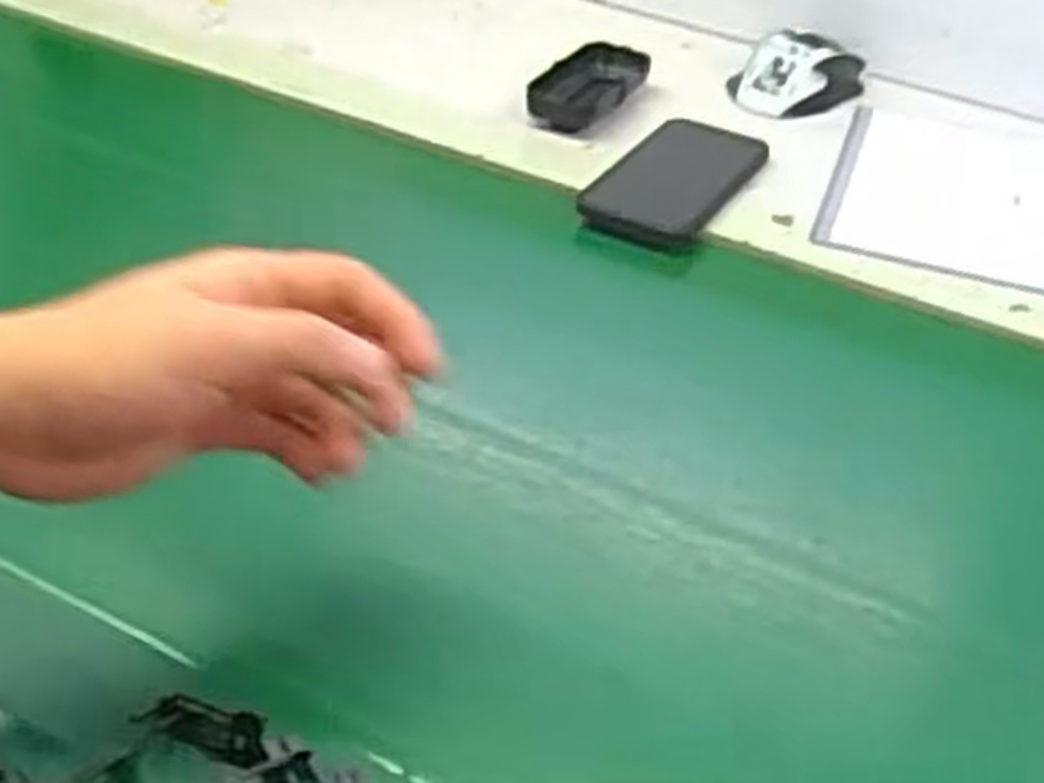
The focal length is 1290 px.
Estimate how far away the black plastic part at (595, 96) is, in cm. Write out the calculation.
Opposite edges: (539, 129), (633, 48)
Actual span: about 8.6 cm
Apparent span = sqrt((633 - 539)^2 + (129 - 48)^2) = 124 px
Distance from the camera = focal length * actual span / apparent span = 1290 * 8.6 / 124 = 89.5 cm
